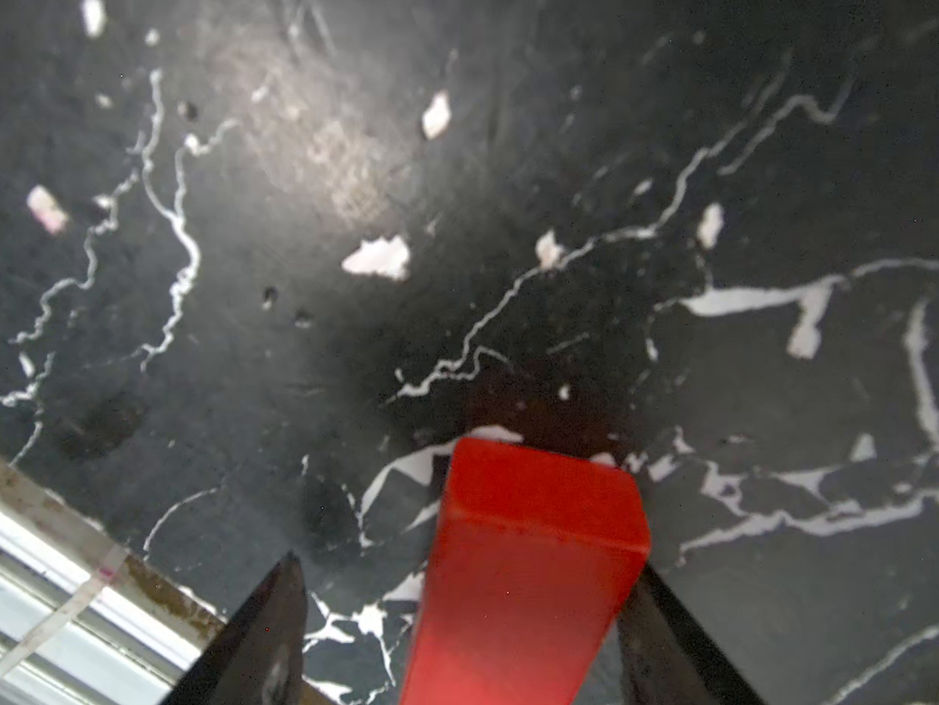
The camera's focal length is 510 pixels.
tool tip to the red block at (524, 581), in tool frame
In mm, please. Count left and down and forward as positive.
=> -9, -18, -13
